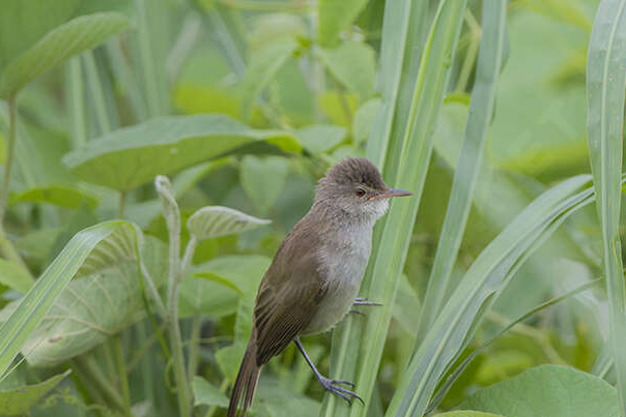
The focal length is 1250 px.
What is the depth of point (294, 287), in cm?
64.6
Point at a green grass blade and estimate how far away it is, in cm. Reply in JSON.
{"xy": [468, 317], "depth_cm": 55.3}
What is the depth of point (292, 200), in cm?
82.8
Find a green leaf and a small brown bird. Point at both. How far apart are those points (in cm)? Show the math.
Green leaf: pixel (164, 148), depth ≈ 62.2 cm
Small brown bird: pixel (315, 276), depth ≈ 65.2 cm
Difference in the image plane ≈ 9.7 cm
Depth difference = 65.2 - 62.2 = 3.0 cm
Distance = √(difference in the image plane² + depth difference²) = √(9.7² + 3.0²) = 10.2 cm
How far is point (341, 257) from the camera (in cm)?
65.8
